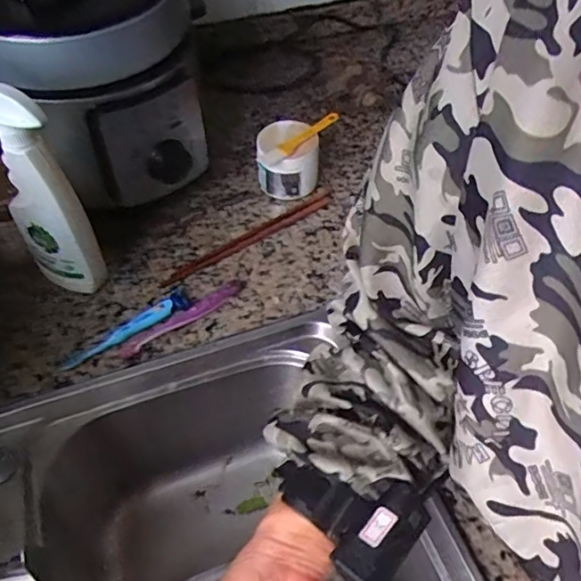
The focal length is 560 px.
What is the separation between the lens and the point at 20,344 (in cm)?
59.1

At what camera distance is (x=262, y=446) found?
2.242ft

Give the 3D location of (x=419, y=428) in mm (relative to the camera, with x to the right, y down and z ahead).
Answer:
(88, 94, 378)

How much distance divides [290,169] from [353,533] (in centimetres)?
45.7

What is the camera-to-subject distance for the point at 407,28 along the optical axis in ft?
3.329

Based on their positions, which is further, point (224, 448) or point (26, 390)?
point (224, 448)

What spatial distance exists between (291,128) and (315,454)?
0.462 meters

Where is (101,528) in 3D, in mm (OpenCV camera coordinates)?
(-215, 270, 630)

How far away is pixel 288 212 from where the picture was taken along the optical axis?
2.341 ft

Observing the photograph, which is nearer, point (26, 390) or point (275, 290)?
point (26, 390)

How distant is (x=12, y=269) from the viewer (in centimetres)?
62.4

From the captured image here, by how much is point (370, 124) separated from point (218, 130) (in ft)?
0.741

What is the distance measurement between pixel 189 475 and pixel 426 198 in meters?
0.507

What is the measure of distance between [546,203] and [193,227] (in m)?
0.529

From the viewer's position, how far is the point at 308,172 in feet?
2.330

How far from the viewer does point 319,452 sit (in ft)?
1.197

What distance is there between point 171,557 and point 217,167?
1.601ft

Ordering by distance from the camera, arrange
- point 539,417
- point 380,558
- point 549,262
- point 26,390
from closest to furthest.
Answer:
point 549,262
point 539,417
point 380,558
point 26,390

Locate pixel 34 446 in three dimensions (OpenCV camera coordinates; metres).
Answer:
(-0.246, 0.150, 0.533)

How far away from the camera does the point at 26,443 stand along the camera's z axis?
0.532 meters

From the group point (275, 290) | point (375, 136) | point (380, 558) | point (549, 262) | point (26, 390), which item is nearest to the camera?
point (549, 262)

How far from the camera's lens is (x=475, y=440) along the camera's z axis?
27.0 cm
